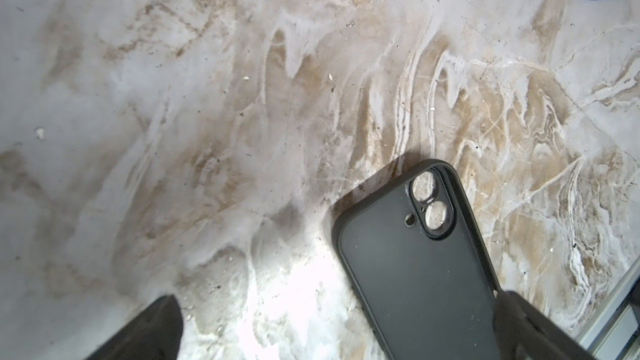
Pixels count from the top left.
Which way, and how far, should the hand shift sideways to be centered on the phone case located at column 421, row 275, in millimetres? 48 millimetres right
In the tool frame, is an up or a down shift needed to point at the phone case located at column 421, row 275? down
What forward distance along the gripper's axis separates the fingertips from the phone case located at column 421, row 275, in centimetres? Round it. 6 centimetres
